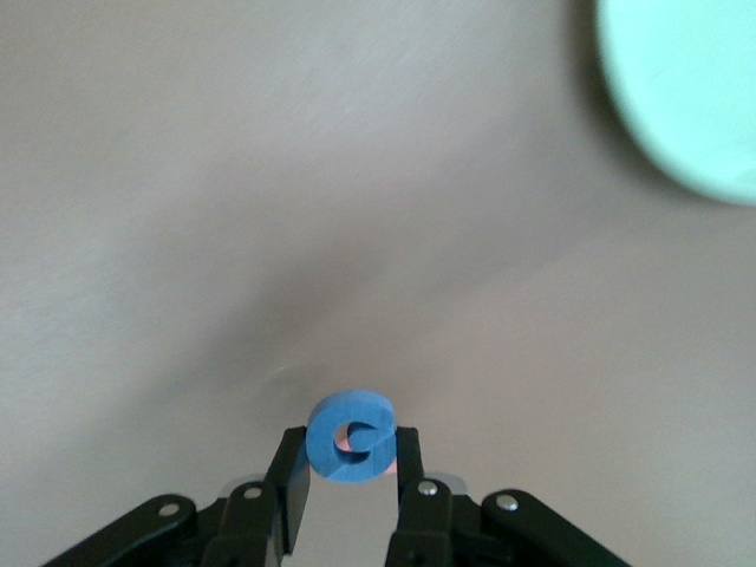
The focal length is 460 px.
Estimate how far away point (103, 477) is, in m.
0.266
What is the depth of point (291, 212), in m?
0.230
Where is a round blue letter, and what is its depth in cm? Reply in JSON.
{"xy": [351, 438], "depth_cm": 15.1}
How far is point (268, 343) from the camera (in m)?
0.250
